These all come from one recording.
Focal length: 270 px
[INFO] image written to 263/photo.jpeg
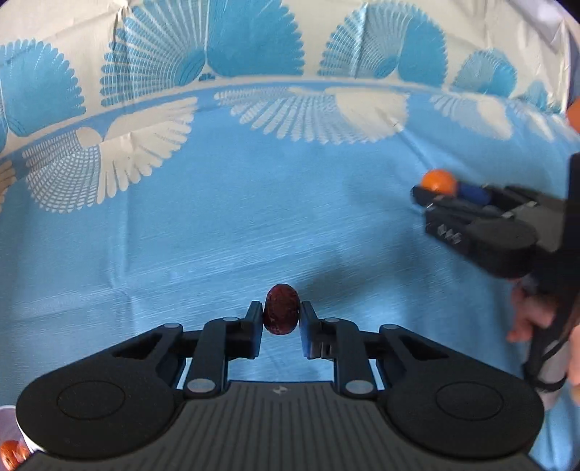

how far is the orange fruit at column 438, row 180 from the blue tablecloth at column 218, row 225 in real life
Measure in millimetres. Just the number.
193
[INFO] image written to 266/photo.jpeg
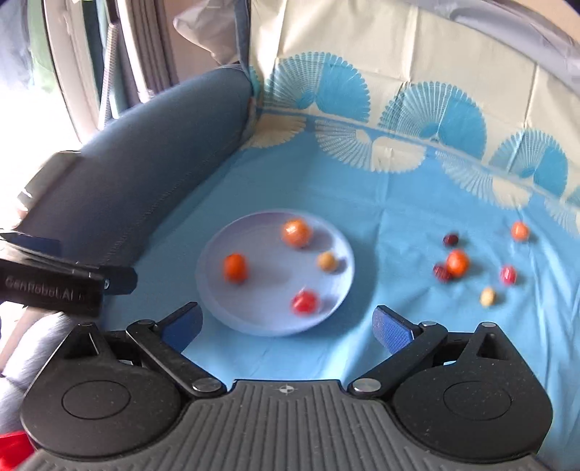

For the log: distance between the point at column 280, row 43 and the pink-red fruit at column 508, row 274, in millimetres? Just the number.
642
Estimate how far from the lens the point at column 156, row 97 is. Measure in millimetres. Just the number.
440
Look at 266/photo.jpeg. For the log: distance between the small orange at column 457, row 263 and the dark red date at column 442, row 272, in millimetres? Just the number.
29
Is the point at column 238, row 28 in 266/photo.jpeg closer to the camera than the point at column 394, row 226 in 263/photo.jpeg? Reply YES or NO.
NO.
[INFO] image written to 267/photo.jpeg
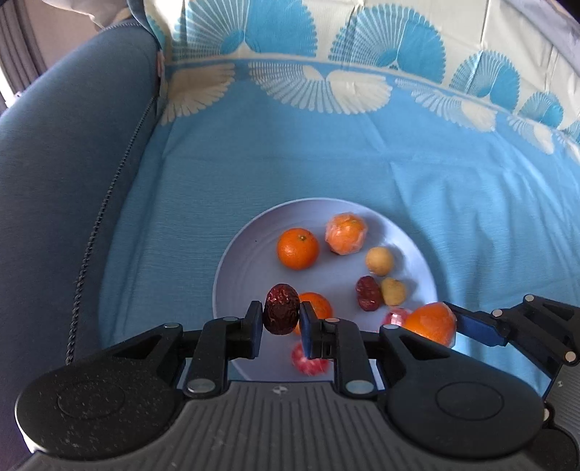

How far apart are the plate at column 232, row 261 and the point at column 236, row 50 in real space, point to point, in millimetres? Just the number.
381
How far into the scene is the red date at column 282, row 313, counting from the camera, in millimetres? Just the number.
136
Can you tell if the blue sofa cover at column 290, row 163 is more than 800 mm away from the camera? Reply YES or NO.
NO.
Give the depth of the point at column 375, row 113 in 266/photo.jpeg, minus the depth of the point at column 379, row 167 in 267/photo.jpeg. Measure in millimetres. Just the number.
222
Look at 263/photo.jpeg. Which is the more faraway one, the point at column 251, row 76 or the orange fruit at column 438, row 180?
point at column 251, row 76
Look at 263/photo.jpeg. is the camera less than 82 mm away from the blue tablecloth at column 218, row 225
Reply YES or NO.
NO.
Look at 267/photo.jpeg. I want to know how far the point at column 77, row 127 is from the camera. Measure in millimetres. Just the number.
194
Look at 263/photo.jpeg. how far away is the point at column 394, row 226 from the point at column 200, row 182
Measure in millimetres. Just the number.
170
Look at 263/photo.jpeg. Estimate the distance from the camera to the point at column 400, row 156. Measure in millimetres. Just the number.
255
